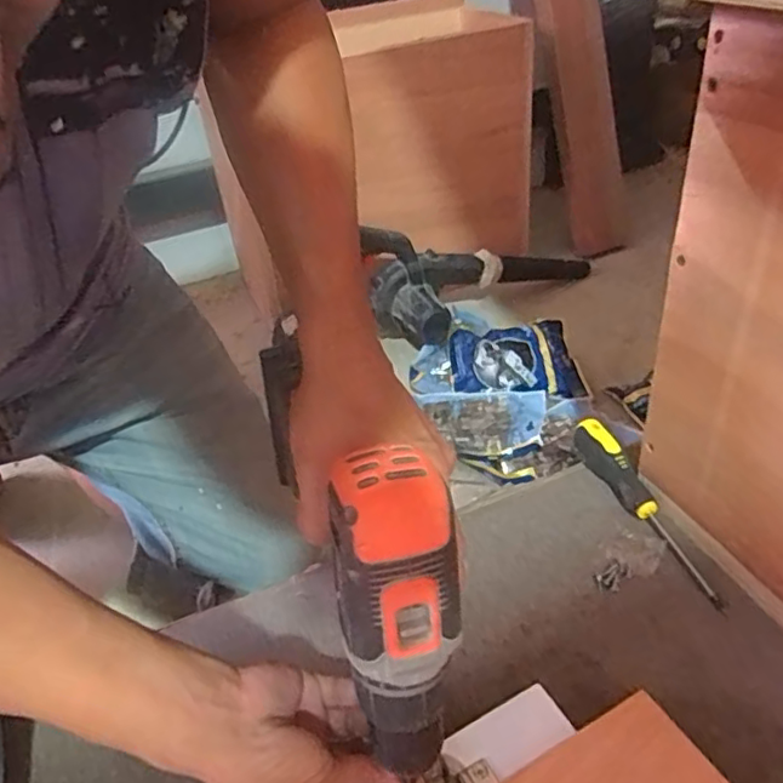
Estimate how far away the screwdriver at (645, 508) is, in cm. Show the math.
Opposite edges: (588, 416), (717, 610)
Actual span across the view ≈ 20.0 cm
Apparent span = √((717 - 588)² + (610 - 416)²) = 233 px
Focal length ≈ 680 px
Depth = focal length · actual span / apparent span = 680 · 20.0 / 233 = 58.4 cm
